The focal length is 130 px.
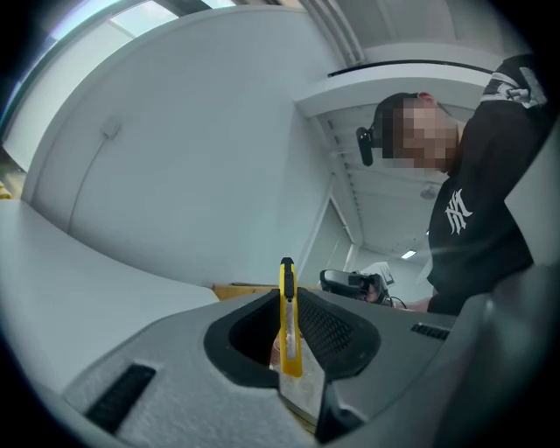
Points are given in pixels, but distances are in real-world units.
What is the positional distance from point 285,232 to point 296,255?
422mm

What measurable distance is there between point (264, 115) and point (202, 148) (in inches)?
22.94

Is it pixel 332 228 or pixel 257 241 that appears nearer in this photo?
pixel 257 241

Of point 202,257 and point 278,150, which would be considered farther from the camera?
point 278,150

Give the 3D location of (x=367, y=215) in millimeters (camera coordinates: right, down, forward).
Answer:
(2202, -186, 3064)

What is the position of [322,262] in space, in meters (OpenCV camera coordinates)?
(0.934, 0.918, 2.950)

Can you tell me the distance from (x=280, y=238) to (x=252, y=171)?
0.700 m

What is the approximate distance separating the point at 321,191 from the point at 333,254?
226.4cm

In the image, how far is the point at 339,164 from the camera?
1.792 meters

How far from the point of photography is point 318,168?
161.7 cm

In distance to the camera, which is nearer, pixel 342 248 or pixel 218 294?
pixel 218 294

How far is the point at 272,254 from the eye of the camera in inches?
50.29

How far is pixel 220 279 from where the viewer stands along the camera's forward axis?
88.2 centimetres

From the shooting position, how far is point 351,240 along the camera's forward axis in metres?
4.679

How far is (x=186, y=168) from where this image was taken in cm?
60.5

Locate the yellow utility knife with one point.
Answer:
[290, 346]

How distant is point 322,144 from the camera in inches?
59.65

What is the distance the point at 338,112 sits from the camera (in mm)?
1190
